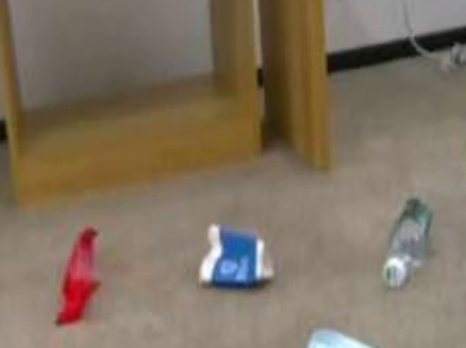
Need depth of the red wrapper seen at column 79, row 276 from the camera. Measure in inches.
It's about 44.5 in away.
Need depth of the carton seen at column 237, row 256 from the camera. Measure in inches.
It's about 42.7 in away.
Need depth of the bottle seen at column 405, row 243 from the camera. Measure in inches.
It's about 41.4 in away.
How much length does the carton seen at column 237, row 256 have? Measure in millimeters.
Around 108 mm long.
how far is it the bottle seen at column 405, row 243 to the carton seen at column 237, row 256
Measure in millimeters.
Somewhere around 268 mm.
